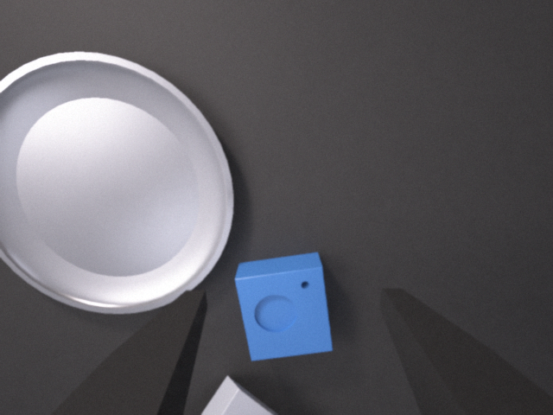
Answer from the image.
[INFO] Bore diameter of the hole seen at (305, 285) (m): 0.006 m
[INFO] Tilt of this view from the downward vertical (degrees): 15 degrees
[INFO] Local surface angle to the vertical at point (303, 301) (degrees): 90 degrees
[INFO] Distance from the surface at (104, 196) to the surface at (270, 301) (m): 0.156 m
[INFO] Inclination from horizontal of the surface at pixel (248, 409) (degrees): 35 degrees
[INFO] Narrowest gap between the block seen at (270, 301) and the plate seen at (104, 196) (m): 0.018 m
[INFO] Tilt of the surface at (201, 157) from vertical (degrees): 73 degrees
